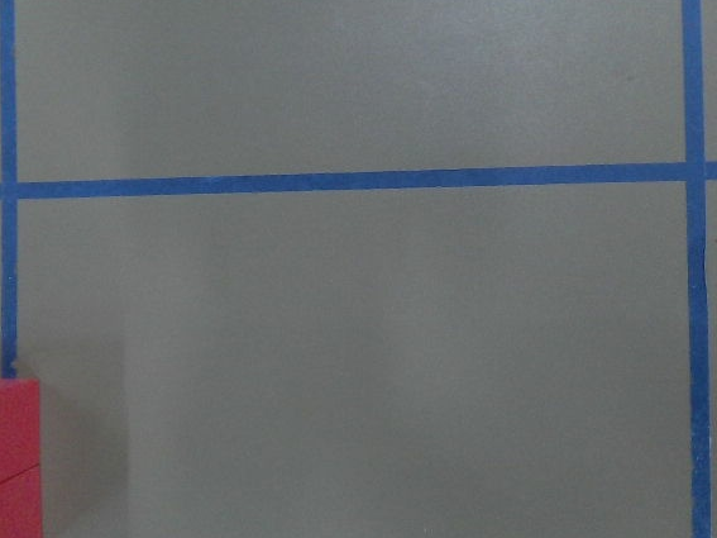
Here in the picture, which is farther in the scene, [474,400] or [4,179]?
[4,179]

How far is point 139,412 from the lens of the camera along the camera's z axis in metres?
0.343

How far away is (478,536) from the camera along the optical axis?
324 mm

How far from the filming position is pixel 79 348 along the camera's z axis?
0.347 meters

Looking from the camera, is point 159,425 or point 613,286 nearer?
point 613,286

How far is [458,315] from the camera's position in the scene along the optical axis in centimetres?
32.6

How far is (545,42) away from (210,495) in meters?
0.319

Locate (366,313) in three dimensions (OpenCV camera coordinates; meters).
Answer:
(0.004, 0.025, 0.331)

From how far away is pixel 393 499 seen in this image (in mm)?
328

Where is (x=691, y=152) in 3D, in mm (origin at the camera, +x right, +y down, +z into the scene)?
(180, -63, 314)

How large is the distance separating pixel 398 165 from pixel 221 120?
106 millimetres

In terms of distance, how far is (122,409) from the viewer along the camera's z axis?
34.4cm

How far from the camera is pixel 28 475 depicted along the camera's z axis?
1.111 feet

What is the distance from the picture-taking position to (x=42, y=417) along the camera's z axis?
0.349 m

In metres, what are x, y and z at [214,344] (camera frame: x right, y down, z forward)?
(-0.083, 0.044, 0.339)

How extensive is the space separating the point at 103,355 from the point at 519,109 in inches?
10.96

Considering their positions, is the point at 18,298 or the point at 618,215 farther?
the point at 18,298

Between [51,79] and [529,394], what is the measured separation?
334 millimetres

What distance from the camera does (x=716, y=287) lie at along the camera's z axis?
312 millimetres

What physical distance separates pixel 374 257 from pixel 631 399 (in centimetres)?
16.0

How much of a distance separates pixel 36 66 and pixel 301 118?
16.6 cm
